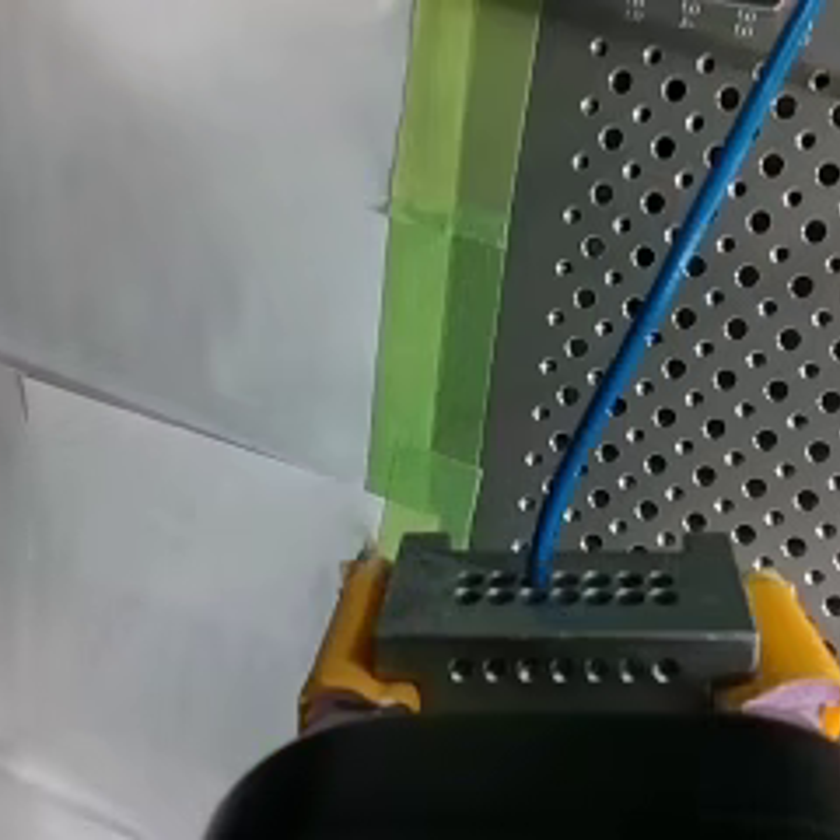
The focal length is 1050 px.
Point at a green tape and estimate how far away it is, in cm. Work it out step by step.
Location: (446, 141)
Opposite edges: (385, 266), (500, 281)
Size in pixels = √((500 − 385)² + (281 − 266)²) = 116 px
Real size ≈ 4.9 cm
Distance = focal length × real size ÷ size in pixels = 1050 × 4.9 ÷ 116 = 44.4 cm
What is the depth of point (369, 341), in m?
0.442
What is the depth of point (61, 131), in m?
0.462
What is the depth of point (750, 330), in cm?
39.8
